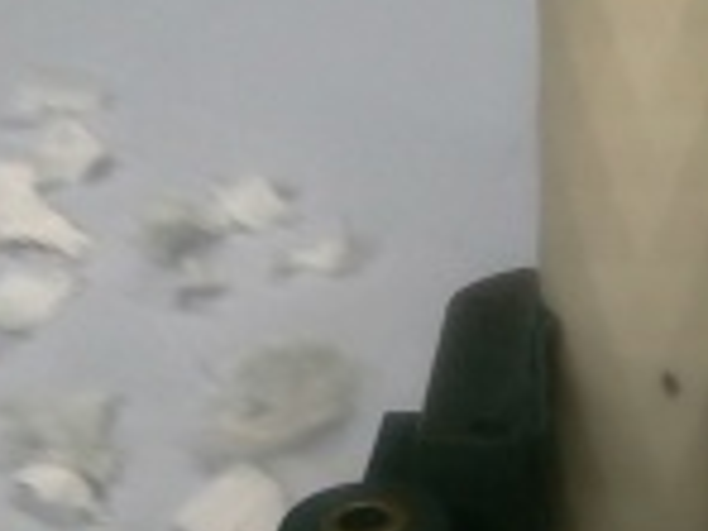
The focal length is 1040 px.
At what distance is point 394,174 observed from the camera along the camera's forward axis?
0.293 m

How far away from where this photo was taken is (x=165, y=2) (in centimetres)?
36.6

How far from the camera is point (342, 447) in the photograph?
0.236 m

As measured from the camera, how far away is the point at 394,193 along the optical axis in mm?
289

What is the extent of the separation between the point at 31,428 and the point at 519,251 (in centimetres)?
12.3

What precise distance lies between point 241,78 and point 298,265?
0.082m

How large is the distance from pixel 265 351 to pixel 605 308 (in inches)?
6.94

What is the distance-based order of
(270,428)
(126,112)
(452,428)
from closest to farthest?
(452,428)
(270,428)
(126,112)

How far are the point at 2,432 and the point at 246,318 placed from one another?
2.36 inches

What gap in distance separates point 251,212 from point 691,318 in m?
0.214

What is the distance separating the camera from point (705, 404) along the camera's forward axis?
8.6 centimetres

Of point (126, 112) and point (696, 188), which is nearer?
point (696, 188)

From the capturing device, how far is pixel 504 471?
75 millimetres

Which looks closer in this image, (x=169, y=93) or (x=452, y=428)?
(x=452, y=428)

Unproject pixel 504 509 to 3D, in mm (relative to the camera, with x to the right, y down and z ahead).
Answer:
(11, 18, 75)

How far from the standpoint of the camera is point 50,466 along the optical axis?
0.247 m

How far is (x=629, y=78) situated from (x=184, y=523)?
0.170 metres

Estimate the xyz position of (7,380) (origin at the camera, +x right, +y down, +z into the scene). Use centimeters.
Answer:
(-8.0, 2.8, 26.6)

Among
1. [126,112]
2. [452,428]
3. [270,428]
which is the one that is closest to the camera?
[452,428]

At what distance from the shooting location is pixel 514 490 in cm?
7.5

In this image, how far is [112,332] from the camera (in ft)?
0.890

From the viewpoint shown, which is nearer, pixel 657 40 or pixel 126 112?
pixel 657 40

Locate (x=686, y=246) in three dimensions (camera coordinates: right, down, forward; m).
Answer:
(0.028, -0.002, 0.085)
